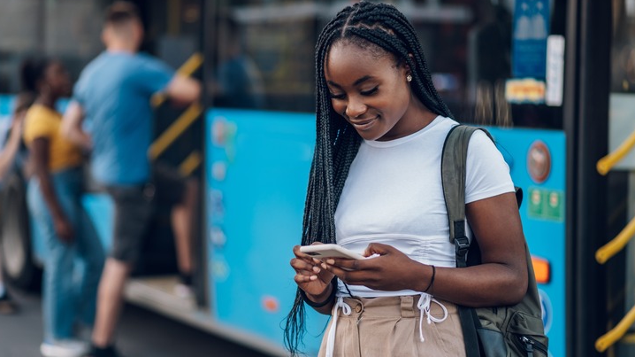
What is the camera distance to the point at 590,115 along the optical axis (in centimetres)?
375

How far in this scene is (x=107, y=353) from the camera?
5.81 m

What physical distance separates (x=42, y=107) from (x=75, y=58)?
1498 millimetres

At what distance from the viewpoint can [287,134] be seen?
5.25 metres

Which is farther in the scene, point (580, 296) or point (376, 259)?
point (580, 296)

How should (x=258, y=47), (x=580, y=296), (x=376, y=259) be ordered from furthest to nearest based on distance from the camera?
(x=258, y=47), (x=580, y=296), (x=376, y=259)

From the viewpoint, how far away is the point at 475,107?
4304 millimetres

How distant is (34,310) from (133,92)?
105 inches

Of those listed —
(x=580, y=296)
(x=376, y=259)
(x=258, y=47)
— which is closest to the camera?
(x=376, y=259)

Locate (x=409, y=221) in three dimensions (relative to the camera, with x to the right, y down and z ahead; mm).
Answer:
(198, 93, 2277)

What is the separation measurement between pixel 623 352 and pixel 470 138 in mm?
1819

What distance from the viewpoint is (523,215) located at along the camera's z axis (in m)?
3.95

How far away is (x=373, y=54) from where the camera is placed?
227 cm

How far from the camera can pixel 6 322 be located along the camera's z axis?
7.37m

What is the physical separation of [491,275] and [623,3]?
6.03ft

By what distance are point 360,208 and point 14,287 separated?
6.83m

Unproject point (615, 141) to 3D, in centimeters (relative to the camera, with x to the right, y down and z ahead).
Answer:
(105, -13, 376)

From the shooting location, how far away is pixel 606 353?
12.4 feet

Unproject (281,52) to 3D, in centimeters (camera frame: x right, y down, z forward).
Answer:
(-18, -64, 546)

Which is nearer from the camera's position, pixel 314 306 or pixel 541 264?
pixel 314 306

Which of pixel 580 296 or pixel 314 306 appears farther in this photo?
pixel 580 296

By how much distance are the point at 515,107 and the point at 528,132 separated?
0.15m

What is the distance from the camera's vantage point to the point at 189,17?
6.95 m
